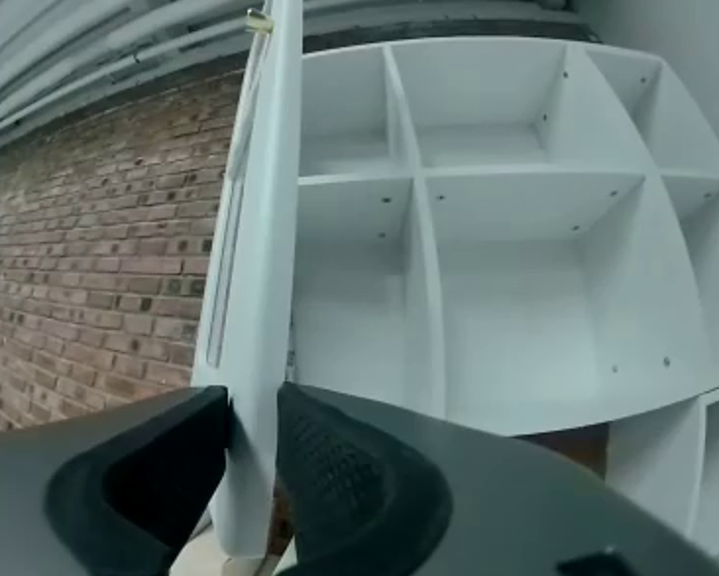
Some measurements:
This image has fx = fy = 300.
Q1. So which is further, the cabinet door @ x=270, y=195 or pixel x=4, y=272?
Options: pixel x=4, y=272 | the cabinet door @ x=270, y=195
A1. pixel x=4, y=272

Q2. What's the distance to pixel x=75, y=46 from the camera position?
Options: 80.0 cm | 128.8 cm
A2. 80.0 cm

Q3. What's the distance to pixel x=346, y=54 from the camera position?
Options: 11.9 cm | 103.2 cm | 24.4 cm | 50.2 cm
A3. 50.2 cm

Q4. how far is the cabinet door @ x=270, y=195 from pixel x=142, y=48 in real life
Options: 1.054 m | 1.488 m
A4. 1.488 m

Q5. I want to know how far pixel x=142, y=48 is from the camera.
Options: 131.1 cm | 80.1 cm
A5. 80.1 cm

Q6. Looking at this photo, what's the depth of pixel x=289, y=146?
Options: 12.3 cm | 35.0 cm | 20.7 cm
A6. 12.3 cm

